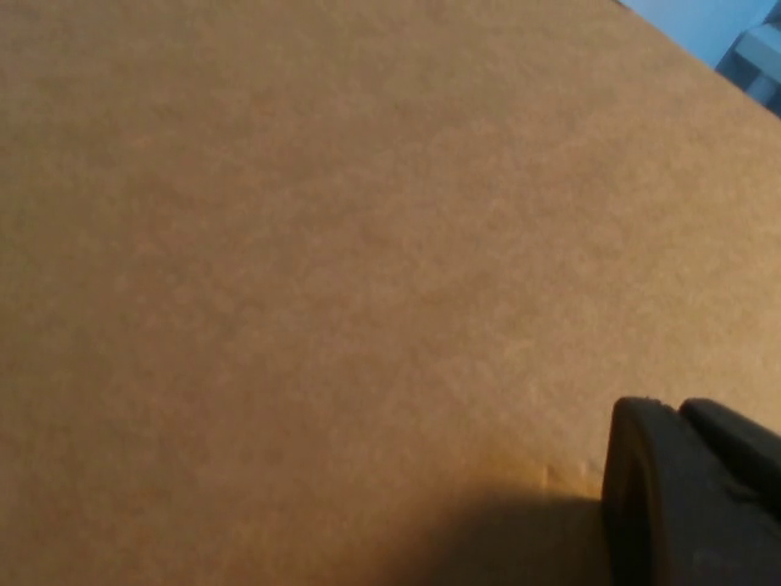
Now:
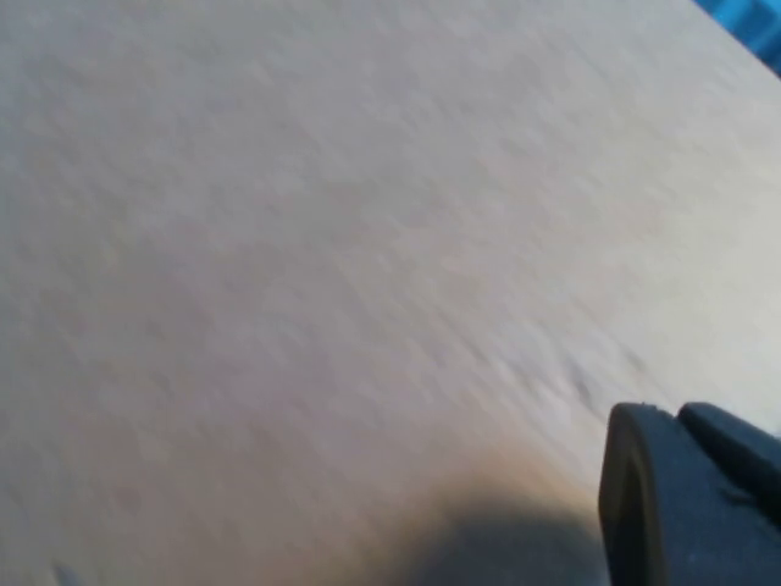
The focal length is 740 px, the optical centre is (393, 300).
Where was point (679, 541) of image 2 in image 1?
on the gripper
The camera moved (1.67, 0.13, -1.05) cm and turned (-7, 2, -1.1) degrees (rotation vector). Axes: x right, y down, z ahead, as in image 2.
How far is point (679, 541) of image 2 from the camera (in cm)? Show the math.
Match in image 1: it moves with the camera, so can't triangulate
Depth ~ 7.8 cm
